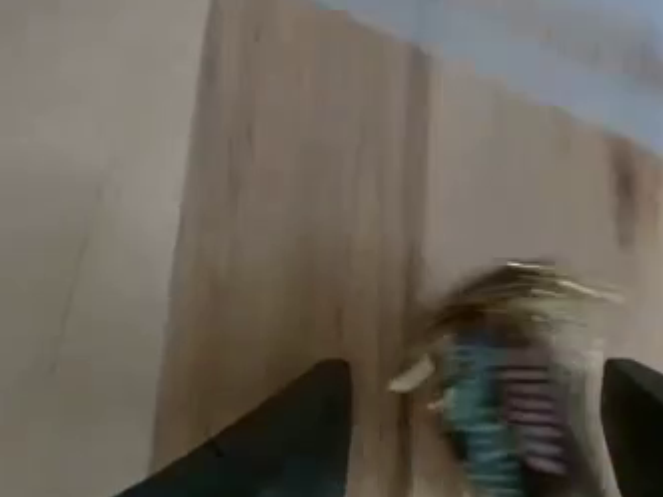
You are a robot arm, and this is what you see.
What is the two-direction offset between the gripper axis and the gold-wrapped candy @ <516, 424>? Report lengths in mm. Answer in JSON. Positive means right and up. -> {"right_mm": 4, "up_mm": -3}
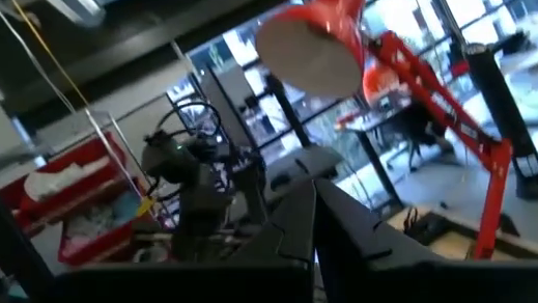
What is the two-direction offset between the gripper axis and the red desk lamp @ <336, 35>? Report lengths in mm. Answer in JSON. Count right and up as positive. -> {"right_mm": 39, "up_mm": 31}
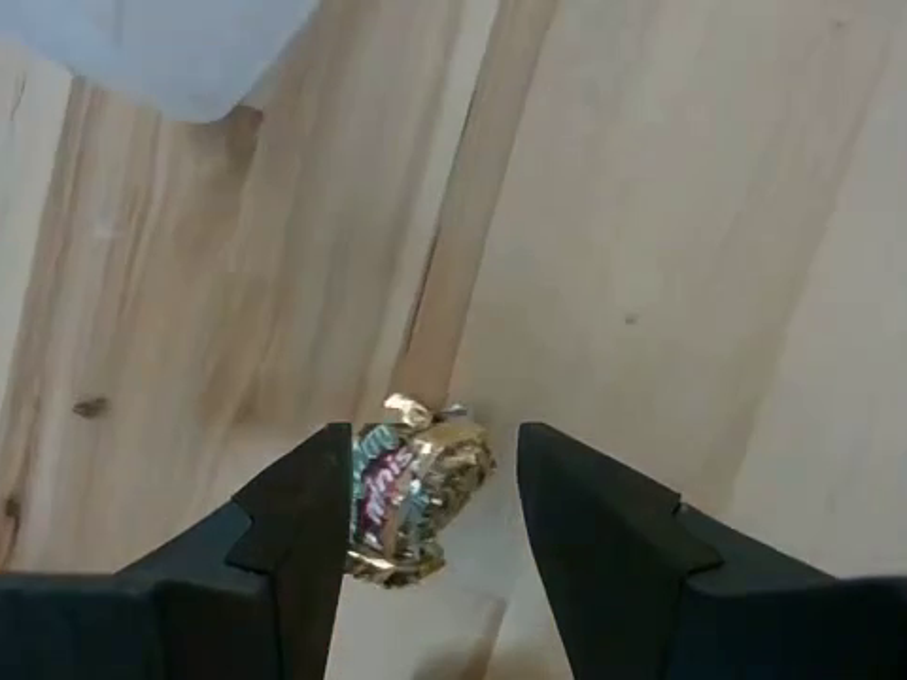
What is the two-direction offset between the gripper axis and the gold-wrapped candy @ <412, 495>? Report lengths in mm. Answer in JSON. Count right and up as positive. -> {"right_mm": -5, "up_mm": -18}
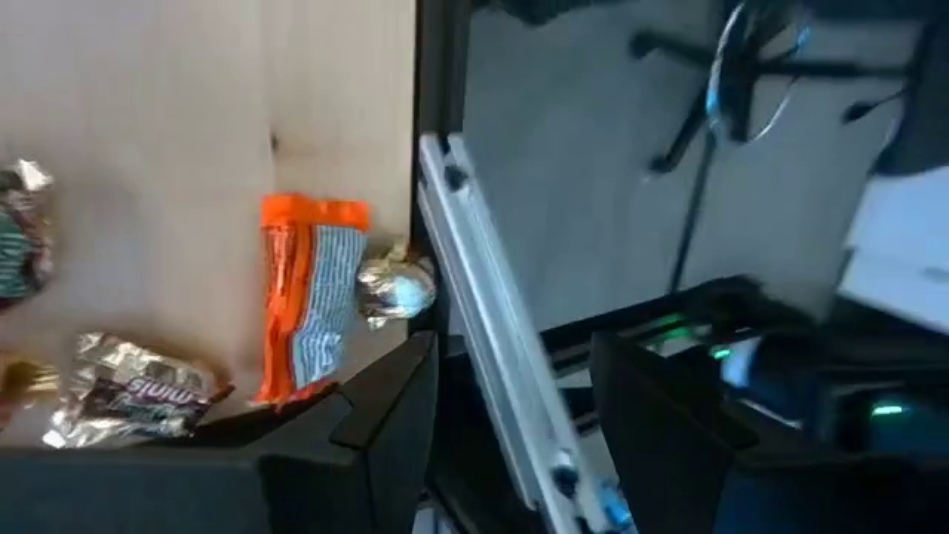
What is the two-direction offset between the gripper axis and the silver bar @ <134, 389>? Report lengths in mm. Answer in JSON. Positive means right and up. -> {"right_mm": -125, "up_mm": -36}
